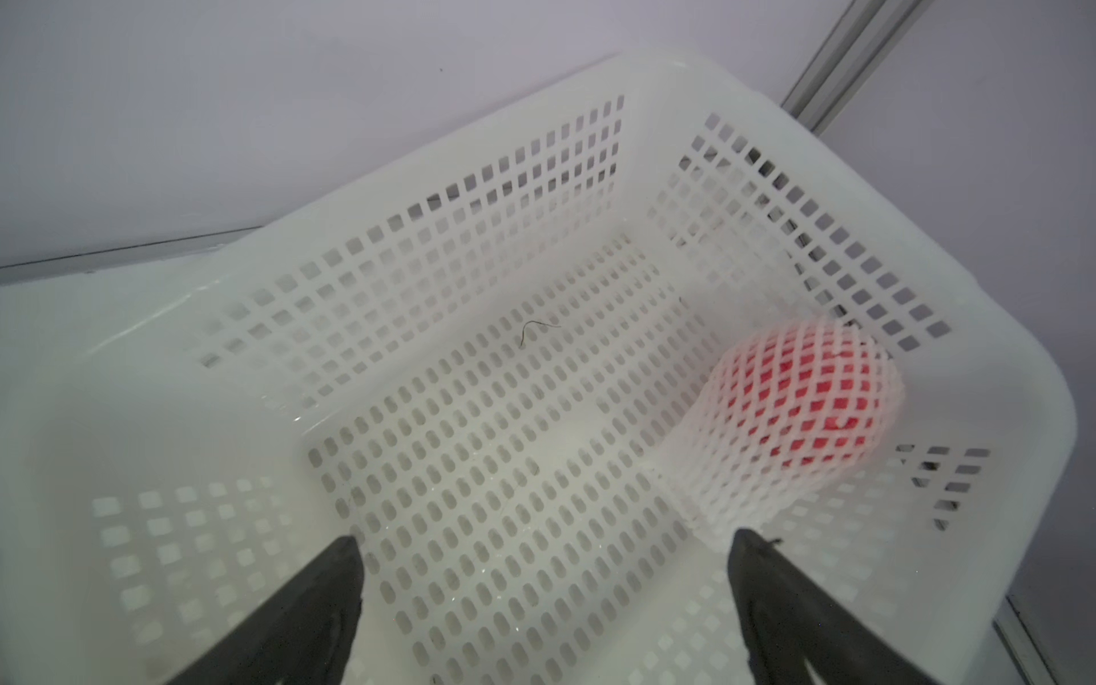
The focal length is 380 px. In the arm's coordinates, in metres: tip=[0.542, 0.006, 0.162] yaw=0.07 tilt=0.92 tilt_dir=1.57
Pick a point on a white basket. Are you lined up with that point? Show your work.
White basket: pixel (770, 119)
Going straight down, the gripper lands at: (521, 543)
Gap right in the picture ≈ 0.126 m
Gap up in the picture ≈ 0.196 m
Picture right, in the arm's axes = (cos(yaw), sin(yaw)) = (cos(0.07), sin(0.07)) = (0.998, 0.070)
Picture up, in the arm's axes = (-sin(yaw), cos(yaw)) = (-0.070, 0.998)
Move = gap right · picture right + gap up · picture up = 0.126 · (0.998, 0.070) + 0.196 · (-0.070, 0.998) = (0.112, 0.204) m
New position = tip + move = (0.542, 0.006) + (0.112, 0.204) = (0.654, 0.210) m
Length of the move = √(0.112² + 0.204²) = 0.233 m
Lined up (within 0.02 m)? 0.233 ≥ 0.02, so no
